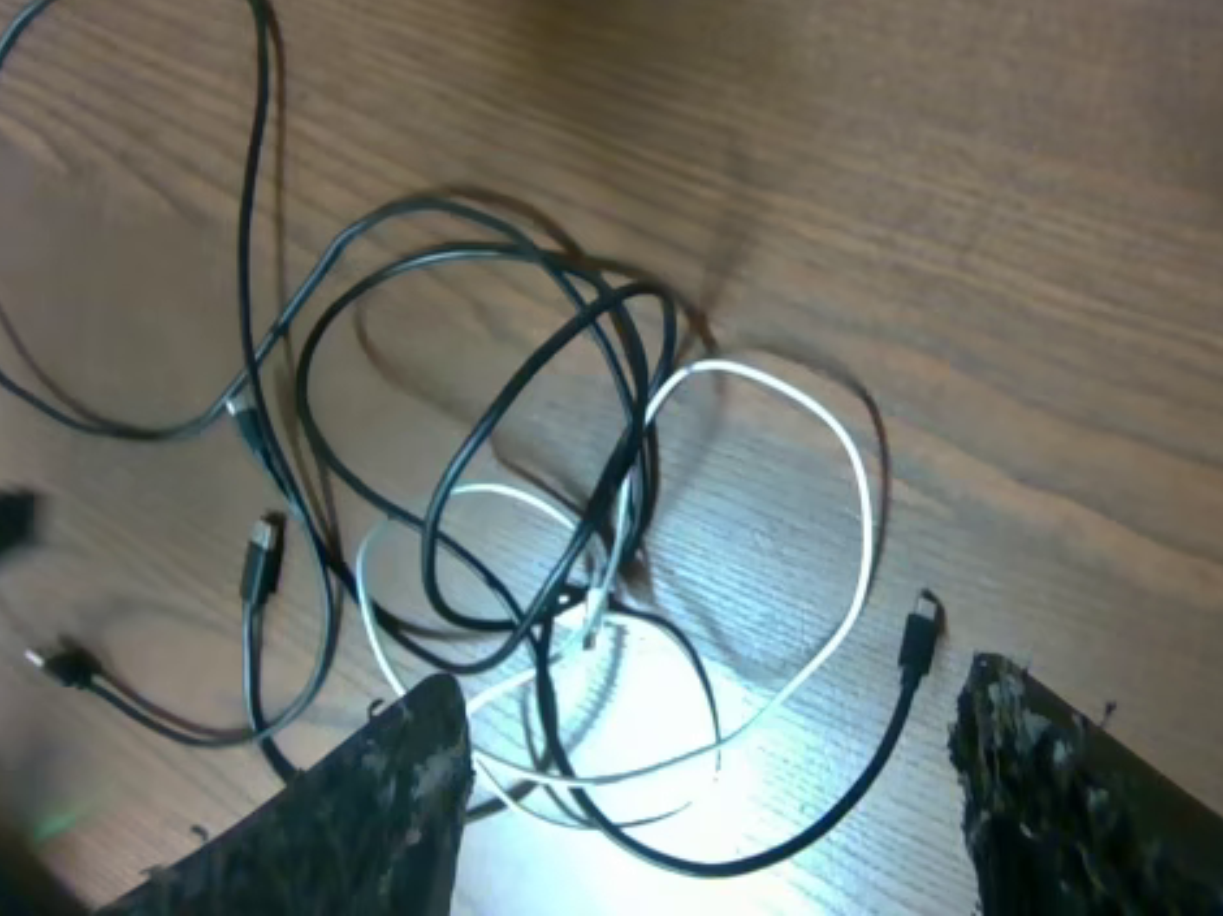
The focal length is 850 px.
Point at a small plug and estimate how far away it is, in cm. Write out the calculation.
Pixel: (922, 631)
Opposite edges: (909, 684), (931, 593)
Span in pixels = √((931 - 909)² + (684 - 593)²) = 94 px
True span ≈ 3.4 cm
Depth = focal length · true span / span in pixels = 850 · 3.4 / 94 = 30.7 cm
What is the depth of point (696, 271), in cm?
32.6
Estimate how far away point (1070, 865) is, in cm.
7.7
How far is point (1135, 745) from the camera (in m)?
0.293
